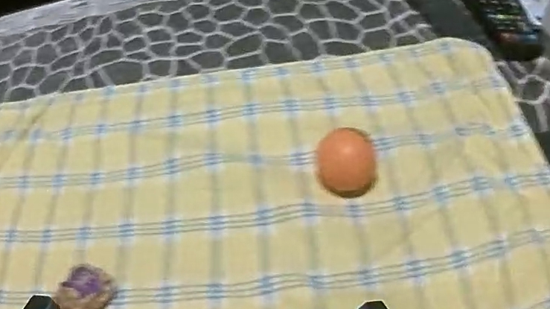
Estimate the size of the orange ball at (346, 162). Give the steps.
True size ≈ 4.2 cm
Opposite edges: (346, 127), (346, 196)
Apparent size = 196 - 127 = 69 px
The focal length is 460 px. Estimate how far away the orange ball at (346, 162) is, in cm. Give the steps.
Depth = focal length * true size / apparent size = 460 * 4.2 / 69 = 28.0 cm
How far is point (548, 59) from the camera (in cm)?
30.6
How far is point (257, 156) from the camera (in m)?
0.31
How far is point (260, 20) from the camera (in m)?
0.41
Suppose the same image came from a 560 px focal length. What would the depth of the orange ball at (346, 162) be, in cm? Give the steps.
Depth = focal length * true size / apparent size = 560 * 4.2 / 69 = 34.1 cm
